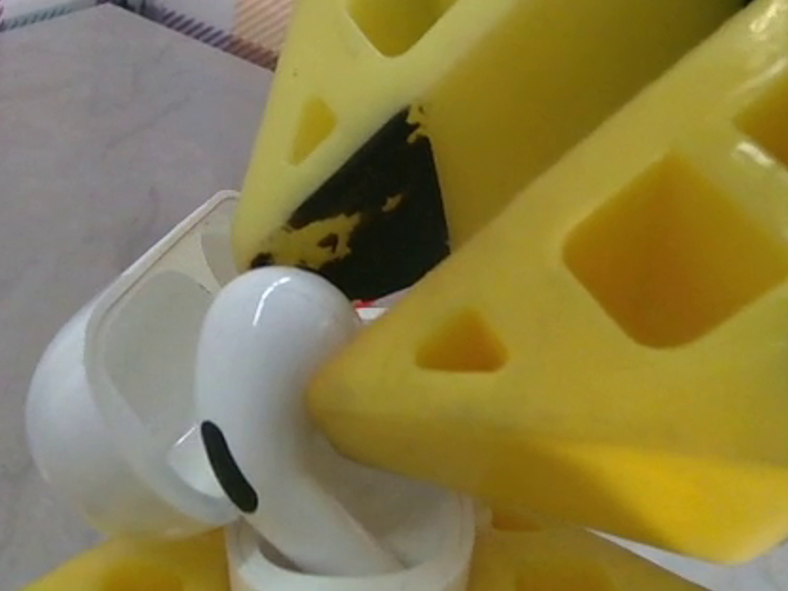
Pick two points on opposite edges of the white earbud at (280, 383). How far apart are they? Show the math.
True size: about 2.4 cm
Edge pixels: (260, 269), (314, 572)
Size in pixels = sqrt((314 - 260)^2 + (572 - 269)^2) = 308 px
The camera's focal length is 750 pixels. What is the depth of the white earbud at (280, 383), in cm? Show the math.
Depth = focal length * true size / size in pixels = 750 * 2.4 / 308 = 5.8 cm
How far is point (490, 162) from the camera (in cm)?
6.9
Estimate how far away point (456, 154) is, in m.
0.066
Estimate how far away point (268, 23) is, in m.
0.779
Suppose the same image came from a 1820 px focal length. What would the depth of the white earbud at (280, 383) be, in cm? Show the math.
Depth = focal length * true size / size in pixels = 1820 * 2.4 / 308 = 14.2 cm
